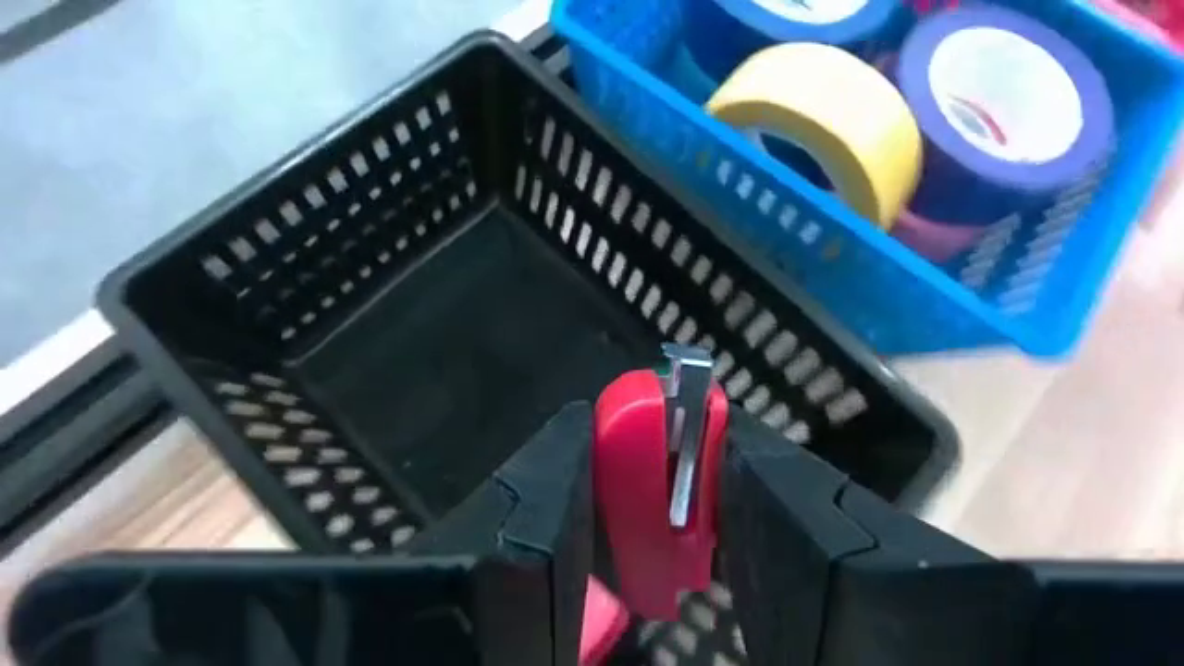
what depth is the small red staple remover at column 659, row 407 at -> Around 0.088 metres.
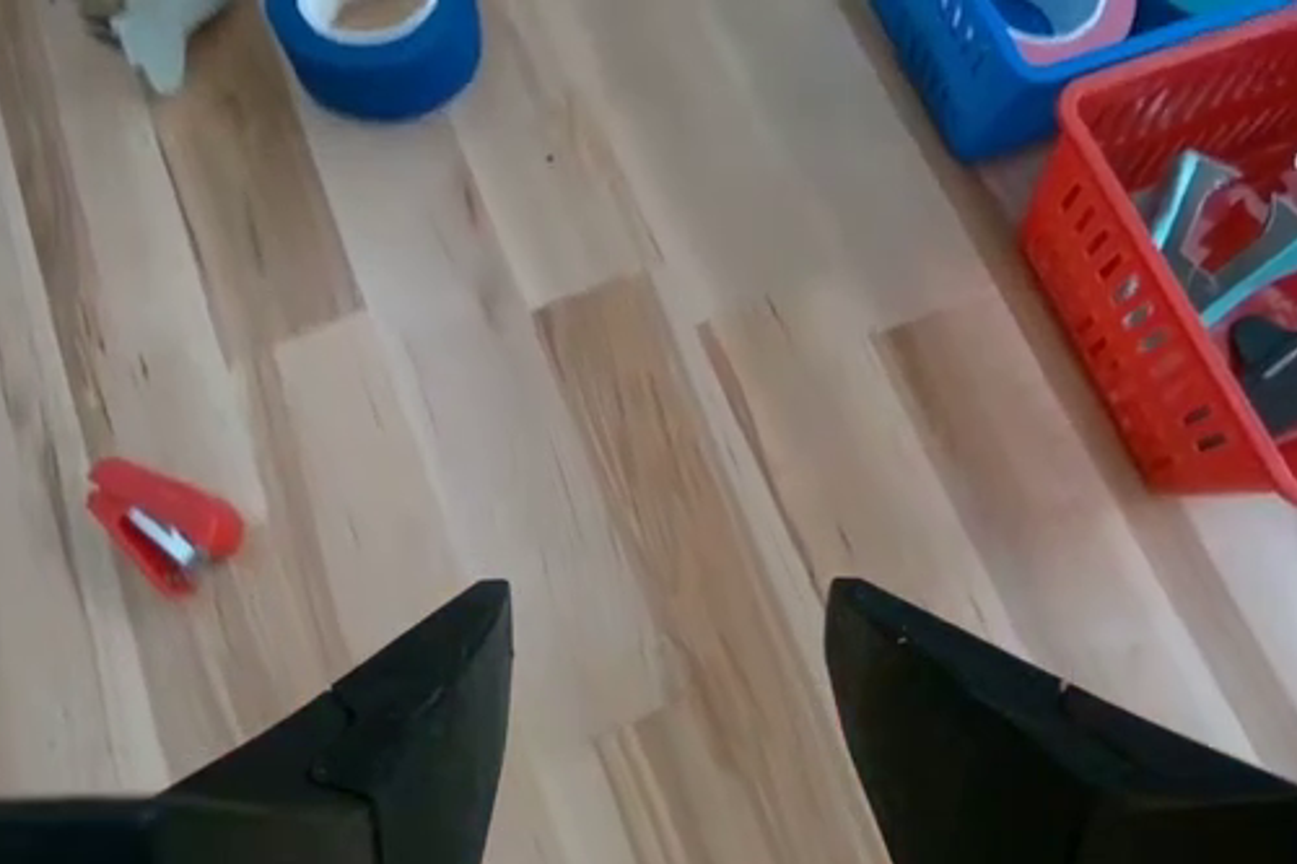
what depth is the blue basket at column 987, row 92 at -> Around 0.226 metres.
